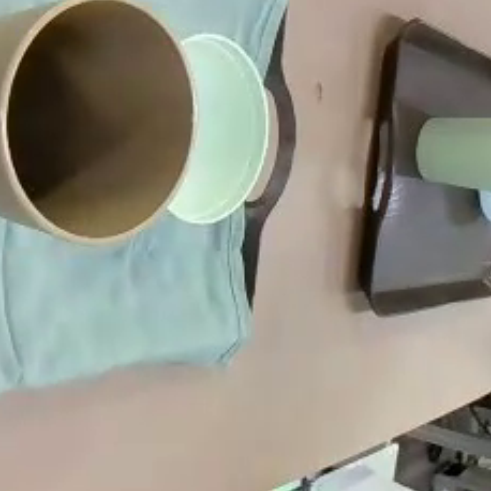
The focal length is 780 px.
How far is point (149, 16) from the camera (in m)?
0.26
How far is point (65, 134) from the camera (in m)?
0.33
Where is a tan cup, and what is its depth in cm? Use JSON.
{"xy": [48, 114], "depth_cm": 33.4}
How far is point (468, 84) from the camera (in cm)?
85.6
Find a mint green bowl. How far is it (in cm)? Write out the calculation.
Position in the image: (230, 151)
Edge pixels: (216, 218), (228, 39)
Size in the image = sqrt((228 - 216)**2 + (218 - 39)**2) = 179 px
Physical size ~ 11.1 cm
Distance = focal length * physical size / size in the image = 780 * 11.1 / 179 = 48.4 cm
